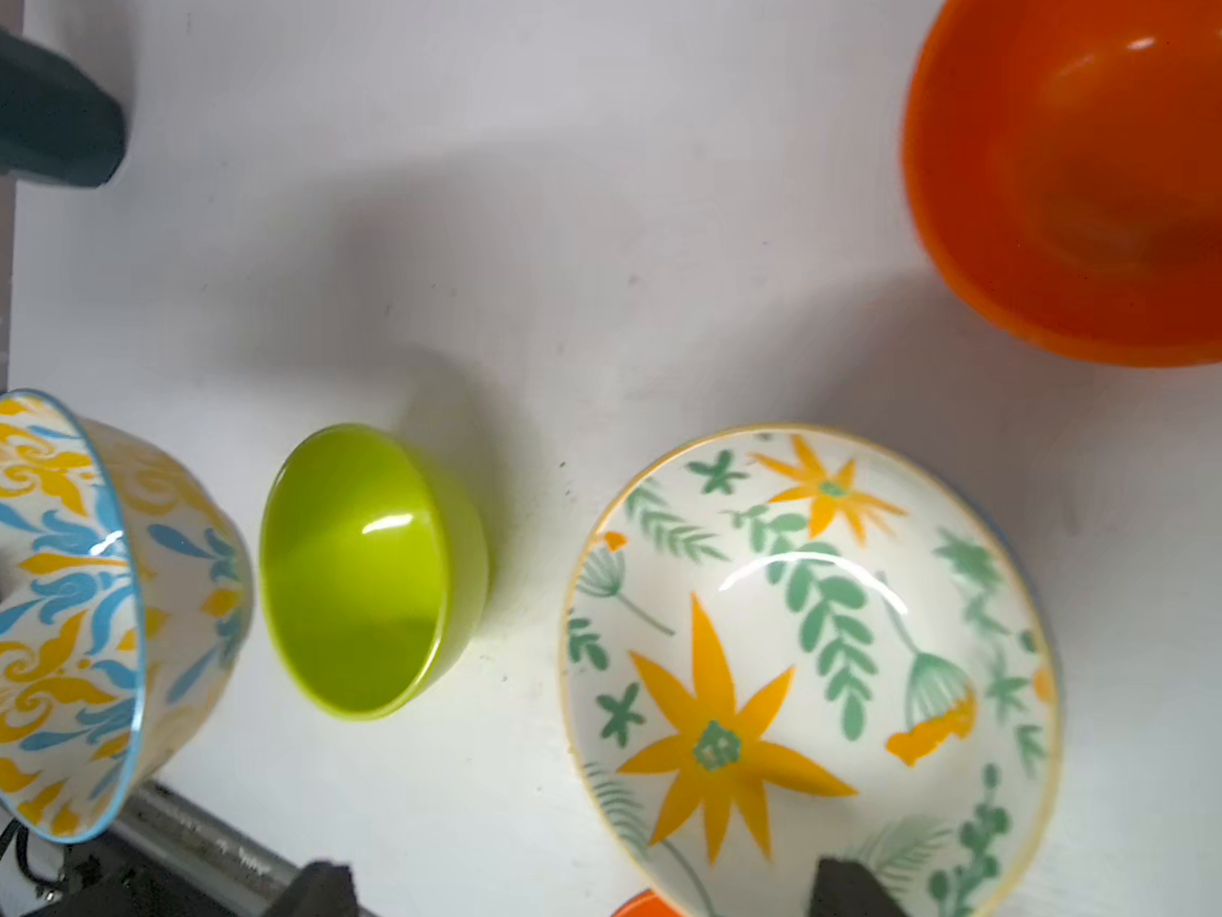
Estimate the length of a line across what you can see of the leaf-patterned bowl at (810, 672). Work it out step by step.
True size ≈ 11.7 cm
Edge pixels: (567, 727), (1051, 654)
Size in the image = √((1051 − 567)² + (727 − 654)²) = 489 px
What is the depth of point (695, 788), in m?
0.208
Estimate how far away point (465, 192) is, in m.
0.332
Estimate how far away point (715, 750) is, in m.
0.218
